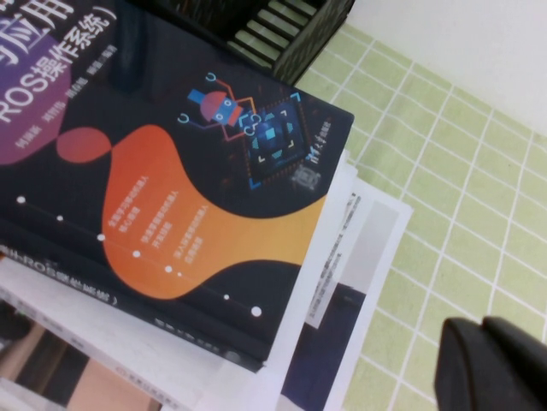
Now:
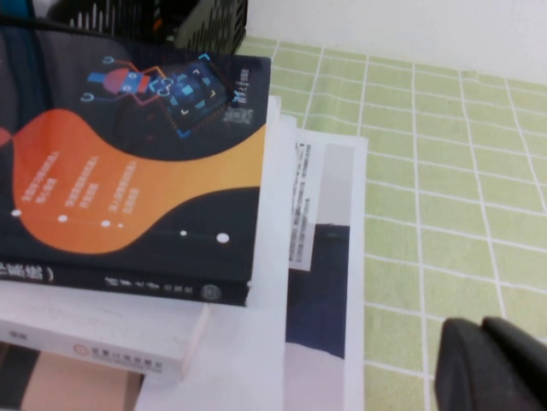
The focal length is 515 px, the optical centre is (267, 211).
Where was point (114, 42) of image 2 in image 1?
[222, 56]
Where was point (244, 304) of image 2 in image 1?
[255, 372]
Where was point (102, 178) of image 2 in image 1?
[176, 218]
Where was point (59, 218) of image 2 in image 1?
[133, 253]
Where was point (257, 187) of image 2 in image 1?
[299, 266]
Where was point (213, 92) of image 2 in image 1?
[291, 143]
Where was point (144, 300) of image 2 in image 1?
[179, 342]
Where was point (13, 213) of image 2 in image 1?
[98, 237]
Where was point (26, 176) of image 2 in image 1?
[115, 199]
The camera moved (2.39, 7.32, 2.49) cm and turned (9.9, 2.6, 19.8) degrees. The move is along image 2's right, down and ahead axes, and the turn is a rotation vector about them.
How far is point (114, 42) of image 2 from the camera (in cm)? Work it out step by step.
In image 1: (222, 56)
Lens distortion: small
Corrected for the turn = (222, 56) rotated by (-9.9, -2.6, -19.8) degrees = (167, 174)
Parallax in y = 174 - 42 = 132 px
Pixels from centre = 174 - 211 = -37 px
Depth = (focal length · move down - pixels from centre · move ahead) / parallax = (515 · 7.32 - (-37) · 2.49) / 132 = (3769.8 - (-92.13)) / 132 = 3861.93 / 132 = 29.3 cm
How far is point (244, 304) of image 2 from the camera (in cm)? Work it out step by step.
In image 1: (255, 372)
Lens distortion: small
Corrected for the turn = (255, 372) rotated by (-9.9, -2.6, -19.8) degrees = (306, 473)
Parallax in y = 473 - 304 = 169 px
Pixels from centre = 473 - 211 = 262 px
Depth = (focal length · move down - pixels from centre · move ahead) / parallax = (515 · 7.32 - 262 · 2.49) / 169 = (3769.8 - 652.38) / 169 = 3117.42 / 169 = 18.4 cm
